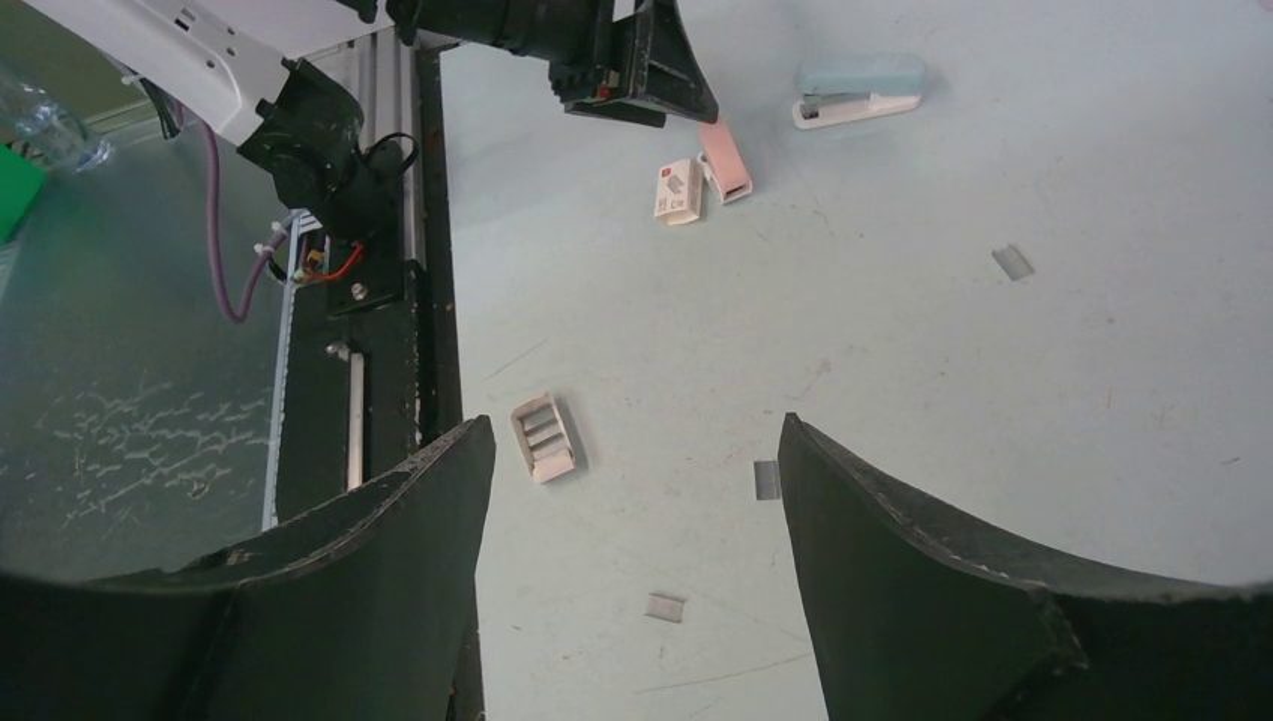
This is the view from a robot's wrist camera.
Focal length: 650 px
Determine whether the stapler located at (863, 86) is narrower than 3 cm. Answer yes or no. No.
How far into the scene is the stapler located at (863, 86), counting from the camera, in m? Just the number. 0.521
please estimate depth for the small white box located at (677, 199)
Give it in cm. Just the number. 52.5
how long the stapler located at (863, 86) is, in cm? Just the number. 9.7
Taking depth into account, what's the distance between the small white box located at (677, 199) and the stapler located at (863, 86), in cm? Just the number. 17.6
